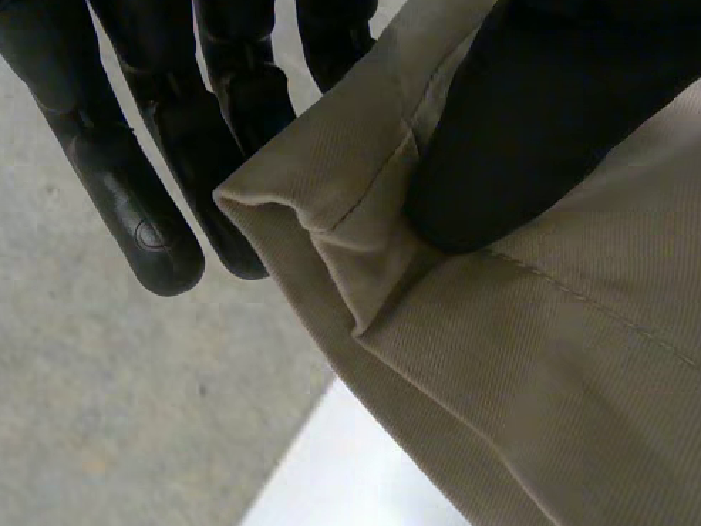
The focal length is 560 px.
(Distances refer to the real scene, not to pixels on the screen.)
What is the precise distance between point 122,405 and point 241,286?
15.3cm

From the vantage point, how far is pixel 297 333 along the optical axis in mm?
542

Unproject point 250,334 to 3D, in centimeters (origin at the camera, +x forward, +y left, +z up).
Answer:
(52.8, 9.6, -6.9)

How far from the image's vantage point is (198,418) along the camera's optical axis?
506 mm

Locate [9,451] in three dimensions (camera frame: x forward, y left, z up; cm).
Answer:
(45.4, 29.5, -16.3)

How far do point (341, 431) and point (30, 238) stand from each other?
12.56 inches

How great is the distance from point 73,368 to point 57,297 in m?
0.065

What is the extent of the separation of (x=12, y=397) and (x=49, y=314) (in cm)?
7.7

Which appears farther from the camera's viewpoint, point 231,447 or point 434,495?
point 231,447

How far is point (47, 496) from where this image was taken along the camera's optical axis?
460 mm

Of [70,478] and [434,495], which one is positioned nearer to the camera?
[434,495]

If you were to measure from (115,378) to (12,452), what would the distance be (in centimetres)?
10.5

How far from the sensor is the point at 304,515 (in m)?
0.394

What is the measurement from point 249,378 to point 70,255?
19.9cm

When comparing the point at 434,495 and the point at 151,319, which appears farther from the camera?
the point at 151,319

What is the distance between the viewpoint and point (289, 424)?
53.1 cm

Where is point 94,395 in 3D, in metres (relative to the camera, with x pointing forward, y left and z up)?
(0.479, 0.229, -0.119)

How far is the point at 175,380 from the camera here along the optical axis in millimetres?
502

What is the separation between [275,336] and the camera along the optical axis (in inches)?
21.06

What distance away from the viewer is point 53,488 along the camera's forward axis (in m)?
0.462

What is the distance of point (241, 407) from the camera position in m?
0.519
